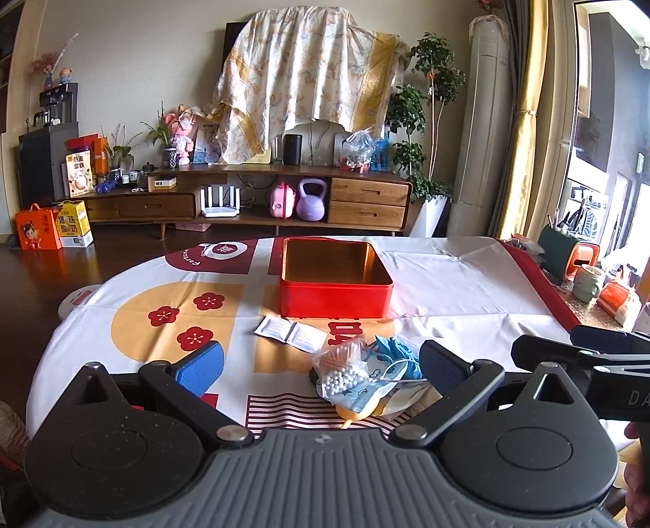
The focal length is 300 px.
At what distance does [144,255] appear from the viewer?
5.353ft

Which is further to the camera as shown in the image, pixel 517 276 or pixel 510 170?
pixel 510 170

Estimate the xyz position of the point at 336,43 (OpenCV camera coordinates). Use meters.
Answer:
(0.099, -1.455, 1.555)

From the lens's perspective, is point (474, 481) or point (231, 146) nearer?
point (474, 481)

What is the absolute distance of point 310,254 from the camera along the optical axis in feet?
2.053

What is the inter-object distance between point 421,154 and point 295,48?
3.556 feet

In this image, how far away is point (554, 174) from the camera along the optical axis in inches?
57.47

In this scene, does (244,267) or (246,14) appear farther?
(246,14)

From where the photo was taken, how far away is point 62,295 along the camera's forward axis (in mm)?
1183

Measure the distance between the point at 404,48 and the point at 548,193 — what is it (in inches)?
53.63

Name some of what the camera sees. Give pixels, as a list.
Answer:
- open red tin (334, 284)

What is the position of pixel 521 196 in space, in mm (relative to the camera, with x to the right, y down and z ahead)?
(1264, -466, 1587)

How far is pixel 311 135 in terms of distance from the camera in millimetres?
1950

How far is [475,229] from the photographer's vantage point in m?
1.895

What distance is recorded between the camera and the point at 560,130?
4.371 ft

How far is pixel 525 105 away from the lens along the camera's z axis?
1346mm

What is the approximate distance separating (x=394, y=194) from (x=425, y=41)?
41.58 inches

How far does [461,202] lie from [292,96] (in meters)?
1.322
